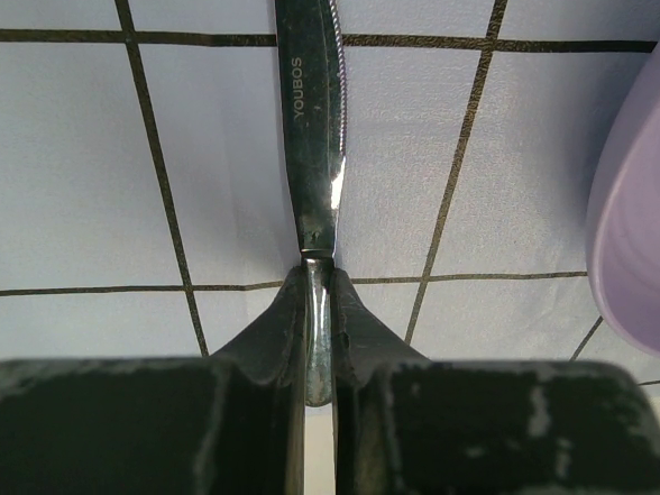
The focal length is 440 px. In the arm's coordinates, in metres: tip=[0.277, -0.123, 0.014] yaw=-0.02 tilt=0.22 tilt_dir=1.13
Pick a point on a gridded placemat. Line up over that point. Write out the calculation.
Gridded placemat: pixel (128, 230)
Spot straight below the gripper: (319, 280)
Gap right in the image ≈ -0.057 m
Gap up in the image ≈ 0.025 m
Image right, in the arm's axes = (cos(yaw), sin(yaw)) = (cos(-0.02), sin(-0.02)) = (1.000, -0.020)
Image up, in the arm's axes = (-sin(yaw), cos(yaw)) = (0.020, 1.000)
Move = gap right * image right + gap up * image up = -0.057 * (1.000, -0.020) + 0.025 * (0.020, 1.000) = (-0.057, 0.026) m
Target = tip + move = (0.277, -0.123) + (-0.057, 0.026) = (0.220, -0.097) m
Distance to move = sqrt((-0.057)^2 + 0.026^2) = 0.063 m
Lined up before moving (within 0.02 m)? 0.063 >= 0.02, so no
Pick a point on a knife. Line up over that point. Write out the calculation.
Knife: pixel (313, 90)
Spot straight below the gripper: (319, 280)
Gap right in the image ≈ 0.000 m
Gap up in the image ≈ 0.067 m
Image right, in the arm's axes = (cos(yaw), sin(yaw)) = (cos(-0.02), sin(-0.02)) = (1.000, -0.020)
Image up, in the arm's axes = (-sin(yaw), cos(yaw)) = (0.020, 1.000)
Move = gap right * image right + gap up * image up = 0.000 * (1.000, -0.020) + 0.067 * (0.020, 1.000) = (0.001, 0.067) m
Target = tip + move = (0.277, -0.123) + (0.001, 0.067) = (0.278, -0.056) m
Distance to move = sqrt(0.001^2 + 0.067^2) = 0.067 m
Lined up before moving (within 0.02 m)? 0.067 >= 0.02, so no
